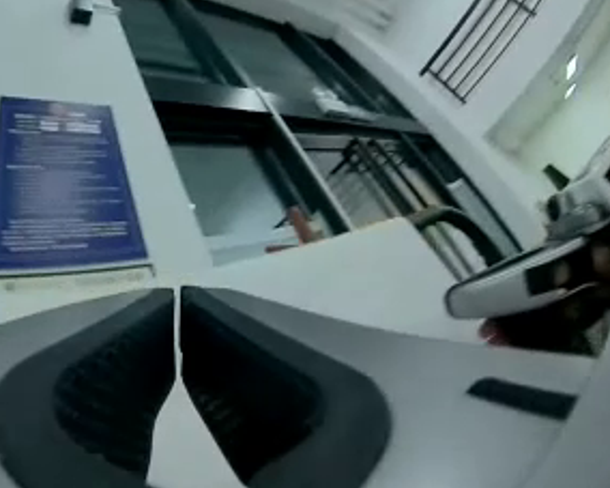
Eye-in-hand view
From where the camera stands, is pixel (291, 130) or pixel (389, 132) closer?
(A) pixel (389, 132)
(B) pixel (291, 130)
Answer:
B
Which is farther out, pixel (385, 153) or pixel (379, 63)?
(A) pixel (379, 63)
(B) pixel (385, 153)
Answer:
A
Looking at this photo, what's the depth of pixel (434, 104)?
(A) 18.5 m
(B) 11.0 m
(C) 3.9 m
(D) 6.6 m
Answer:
C
